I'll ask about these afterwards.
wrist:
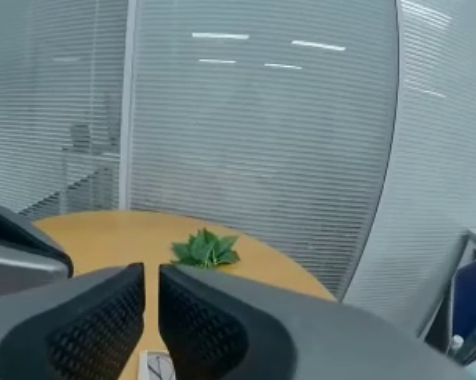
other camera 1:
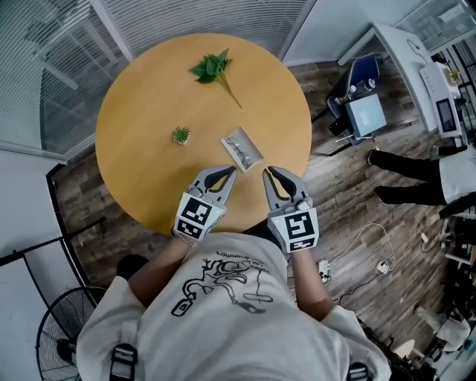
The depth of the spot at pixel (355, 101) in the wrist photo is 980 millimeters.
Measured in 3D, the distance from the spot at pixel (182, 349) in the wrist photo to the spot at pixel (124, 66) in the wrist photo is 1027 millimeters.
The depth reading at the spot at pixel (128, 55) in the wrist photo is 799 millimeters.
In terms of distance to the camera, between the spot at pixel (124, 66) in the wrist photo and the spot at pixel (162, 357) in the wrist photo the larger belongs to the spot at pixel (124, 66) in the wrist photo.
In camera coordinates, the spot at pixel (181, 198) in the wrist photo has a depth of 1032 millimeters.
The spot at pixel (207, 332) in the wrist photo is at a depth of 83 millimeters.
